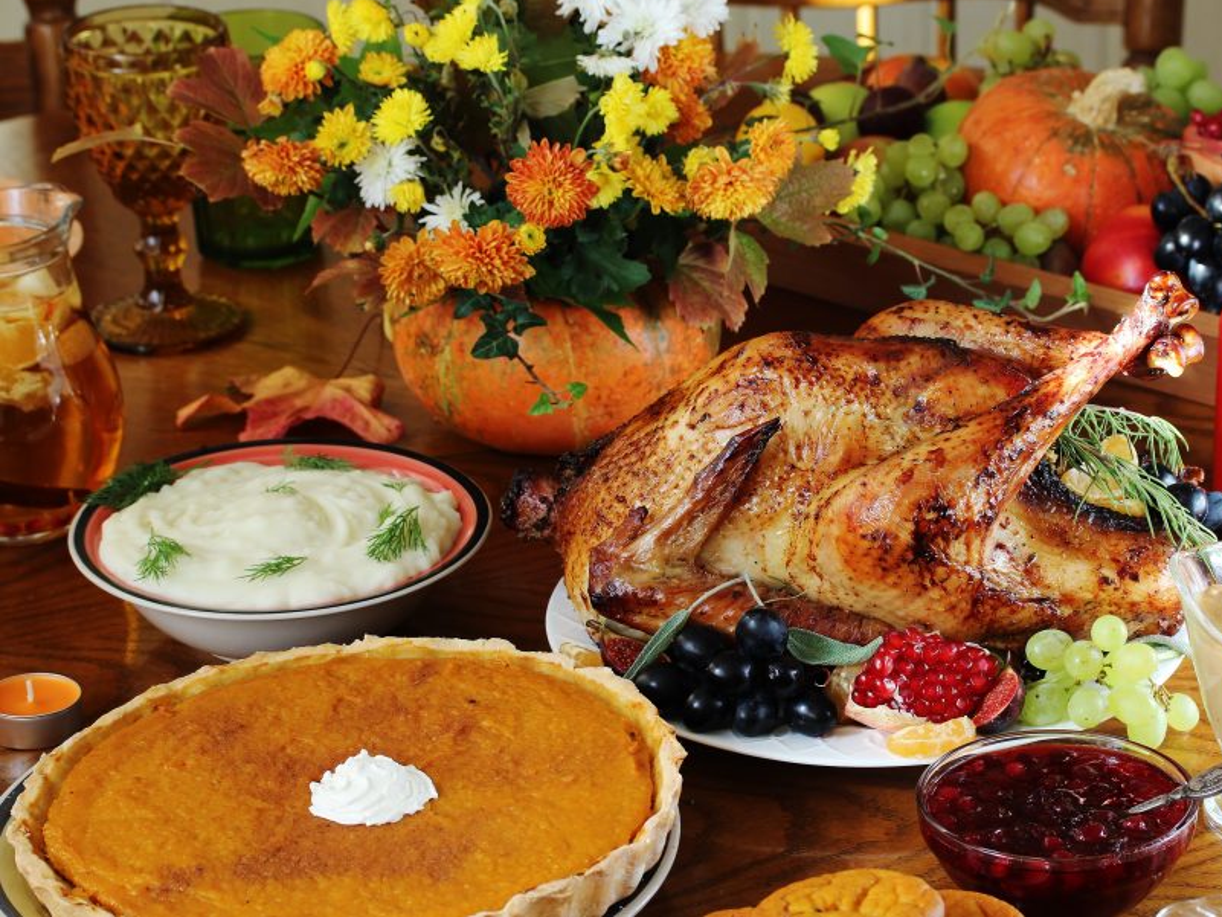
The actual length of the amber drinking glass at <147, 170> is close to 19 cm.
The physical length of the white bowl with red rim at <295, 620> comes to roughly 17 cm.
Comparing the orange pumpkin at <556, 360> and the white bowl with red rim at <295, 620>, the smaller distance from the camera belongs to the white bowl with red rim.
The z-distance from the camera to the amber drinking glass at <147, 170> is 148 cm.
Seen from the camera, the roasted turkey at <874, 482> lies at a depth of 114 cm.
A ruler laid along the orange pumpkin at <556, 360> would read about 15 cm.
